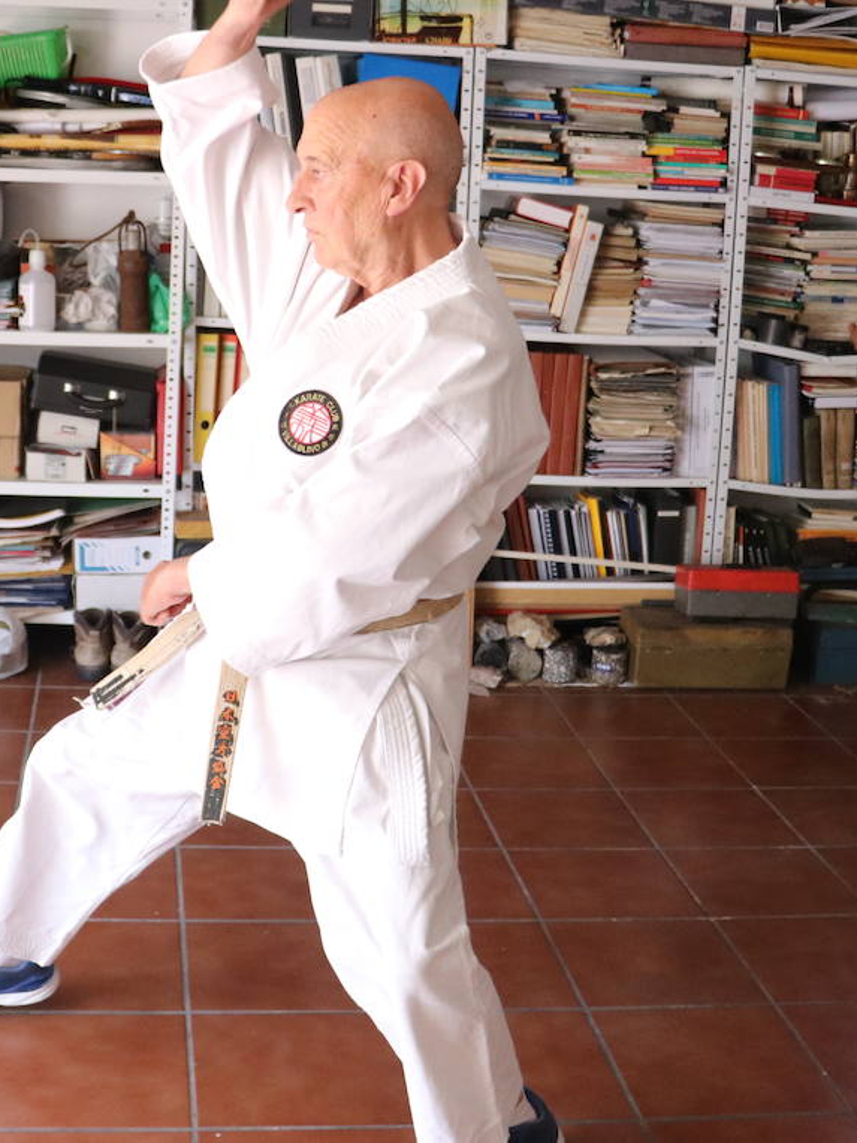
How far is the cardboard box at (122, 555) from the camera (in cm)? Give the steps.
Edges: (72, 558), (172, 555)
Physical size ≈ 28.8 cm
Apparent size = sqrt((172 - 72)^2 + (558 - 555)^2) = 100 px
Focal length ≈ 1670 px
Distance from the camera = focal length * physical size / apparent size = 1670 * 28.8 / 100 = 481.0 cm
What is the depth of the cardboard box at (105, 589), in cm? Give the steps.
Edges: (74, 591), (141, 591)
Physical size ≈ 19.5 cm
Apparent size = 141 - 74 = 67 px
Distance from the camera = focal length * physical size / apparent size = 1670 * 19.5 / 67 = 486.0 cm
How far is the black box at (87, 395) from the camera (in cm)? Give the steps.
Edges: (32, 381), (157, 404)
Physical size ≈ 36.3 cm
Apparent size = sqrt((157 - 32)^2 + (404 - 381)^2) = 127 px
Distance from the camera = focal length * physical size / apparent size = 1670 * 36.3 / 127 = 477.3 cm
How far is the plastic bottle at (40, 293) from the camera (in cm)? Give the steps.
Edges: (37, 244), (37, 331)
Physical size ≈ 24.6 cm
Apparent size = 331 - 244 = 87 px
Distance from the camera = focal length * physical size / apparent size = 1670 * 24.6 / 87 = 472.2 cm
